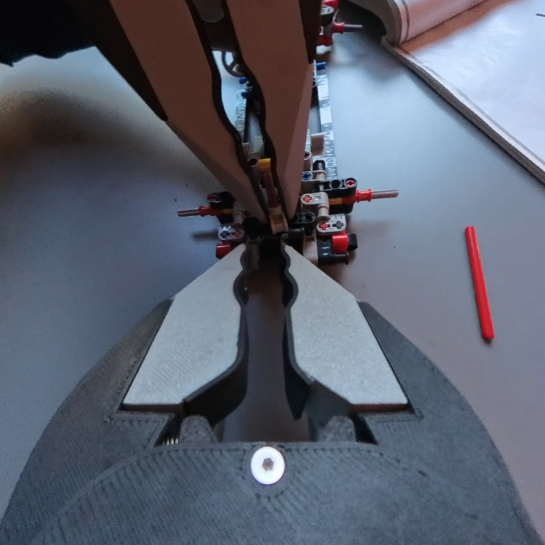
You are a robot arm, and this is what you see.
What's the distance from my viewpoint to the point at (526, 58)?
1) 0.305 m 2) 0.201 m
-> 2
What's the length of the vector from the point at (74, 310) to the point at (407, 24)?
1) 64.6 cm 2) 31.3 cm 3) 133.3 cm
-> 2
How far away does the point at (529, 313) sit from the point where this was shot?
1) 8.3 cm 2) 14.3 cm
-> 2
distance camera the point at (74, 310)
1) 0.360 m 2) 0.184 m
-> 2
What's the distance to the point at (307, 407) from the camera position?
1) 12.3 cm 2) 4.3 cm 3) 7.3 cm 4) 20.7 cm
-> 3
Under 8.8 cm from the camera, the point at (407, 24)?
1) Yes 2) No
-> 2
